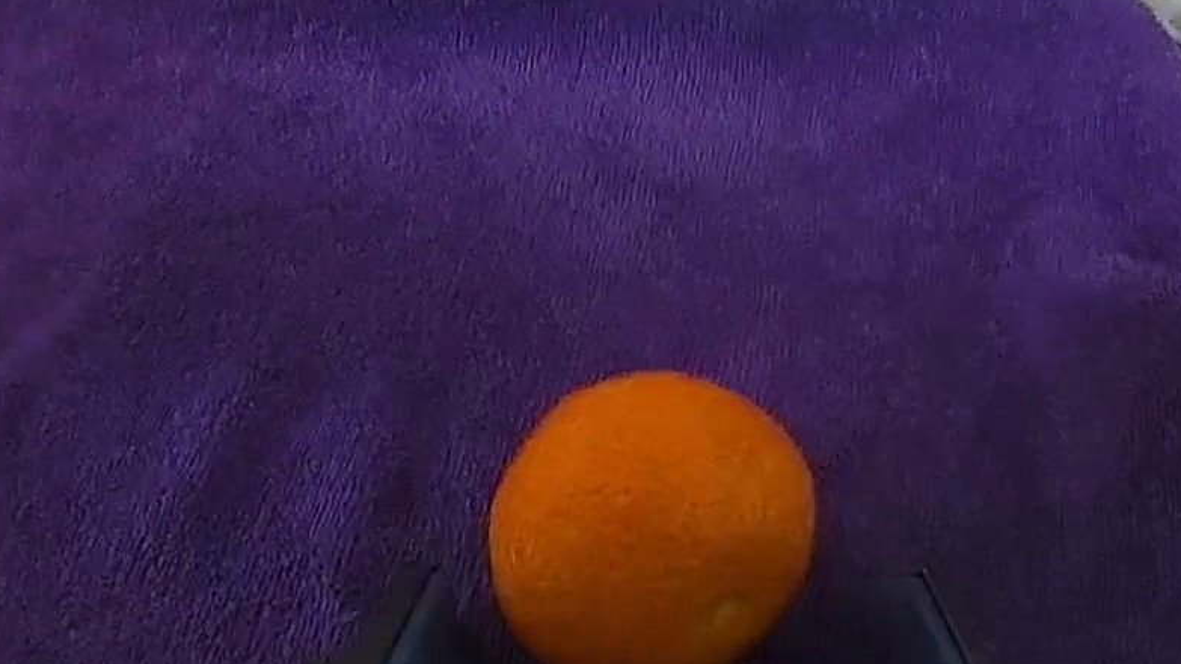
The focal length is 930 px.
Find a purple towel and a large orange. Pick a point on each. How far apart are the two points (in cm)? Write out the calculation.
Purple towel: pixel (225, 228), depth ≈ 16.3 cm
Large orange: pixel (653, 521), depth ≈ 9.8 cm
Difference in the image plane ≈ 9.4 cm
Depth difference = 16.3 - 9.8 = 6.5 cm
Total distance = √(difference in the image plane² + depth difference²) = √(9.4² + 6.5²) = 11.4 cm
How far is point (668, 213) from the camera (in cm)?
16.6
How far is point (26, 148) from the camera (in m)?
0.176
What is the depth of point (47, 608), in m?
0.120
